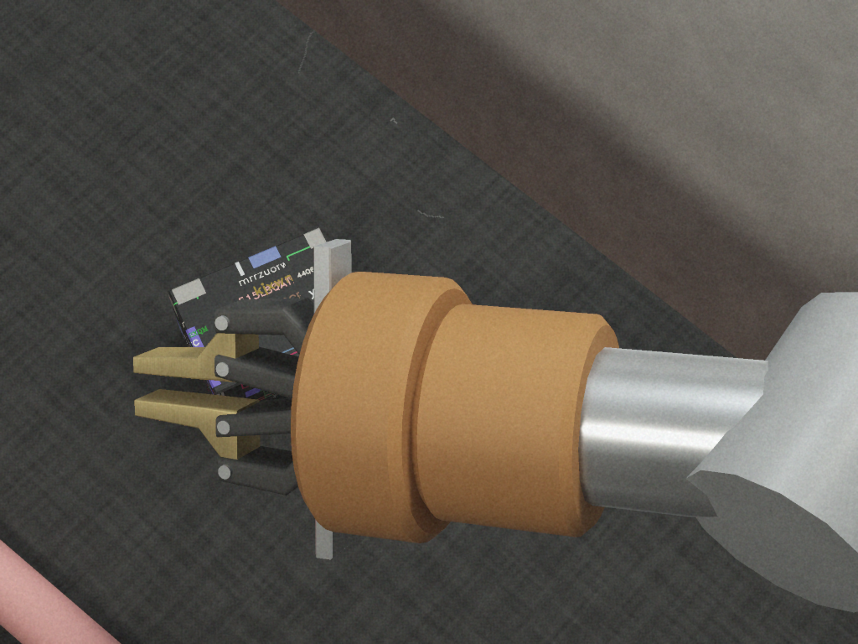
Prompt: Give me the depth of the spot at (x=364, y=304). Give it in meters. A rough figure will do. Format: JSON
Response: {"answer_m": 0.47}

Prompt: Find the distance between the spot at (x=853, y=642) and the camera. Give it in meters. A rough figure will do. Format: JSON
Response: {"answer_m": 0.64}

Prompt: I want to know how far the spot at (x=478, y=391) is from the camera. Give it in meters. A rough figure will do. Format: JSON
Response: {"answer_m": 0.45}

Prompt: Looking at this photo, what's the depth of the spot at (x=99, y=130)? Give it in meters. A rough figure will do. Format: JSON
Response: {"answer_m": 0.74}

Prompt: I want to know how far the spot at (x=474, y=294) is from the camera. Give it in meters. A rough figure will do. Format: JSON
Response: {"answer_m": 0.71}

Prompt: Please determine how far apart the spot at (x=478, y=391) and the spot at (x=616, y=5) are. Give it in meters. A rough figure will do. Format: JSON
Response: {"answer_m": 0.64}

